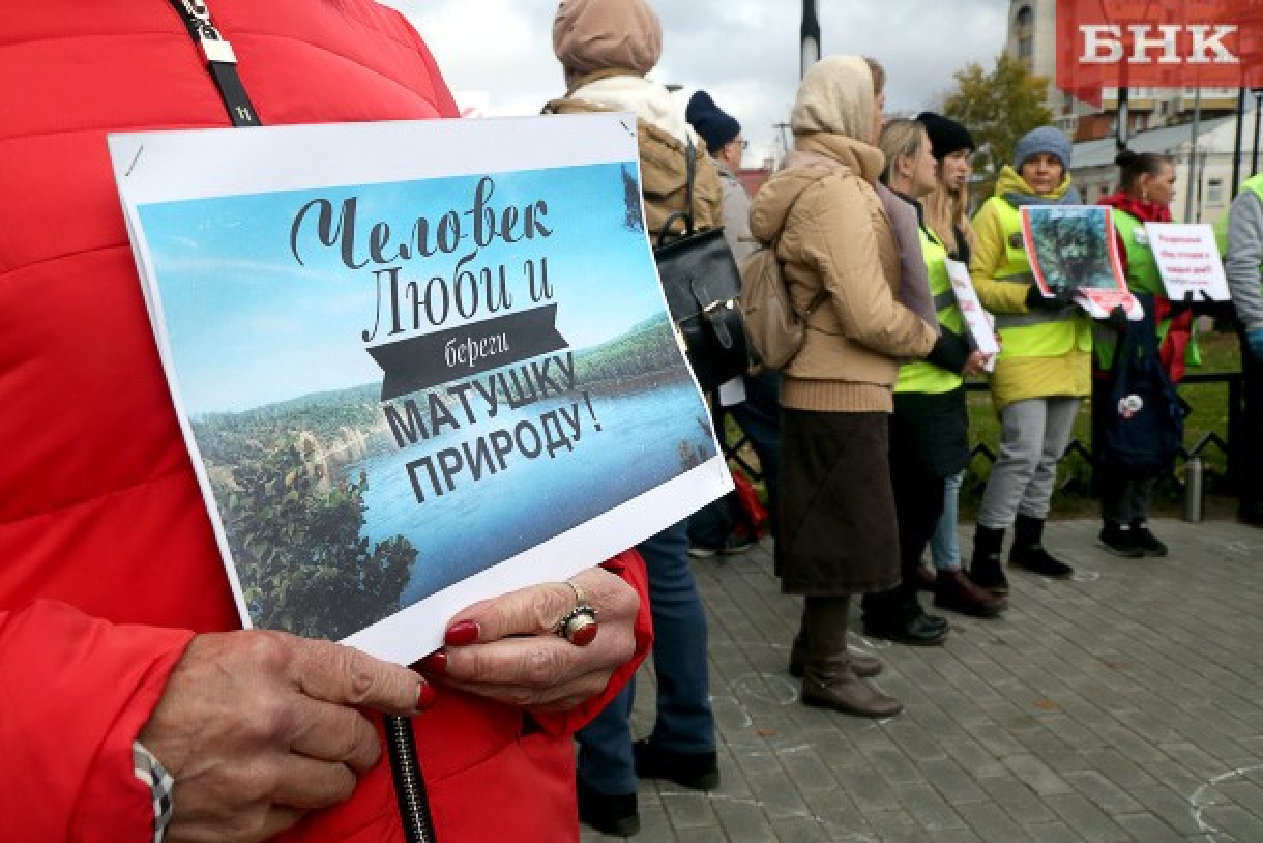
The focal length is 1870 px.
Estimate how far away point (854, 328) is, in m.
4.557
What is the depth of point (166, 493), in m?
2.409
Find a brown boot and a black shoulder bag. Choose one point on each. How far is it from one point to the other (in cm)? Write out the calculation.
Brown boot: at (849, 696), depth ≈ 481.3 cm
Black shoulder bag: at (702, 295), depth ≈ 369.1 cm
Offset across the image ≈ 104.6 cm
Depth offset = 481.3 - 369.1 = 112.2 cm
Distance = √(offset across the image² + depth offset²) = √(104.6² + 112.2²) = 153.4 cm
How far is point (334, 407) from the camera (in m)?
2.419
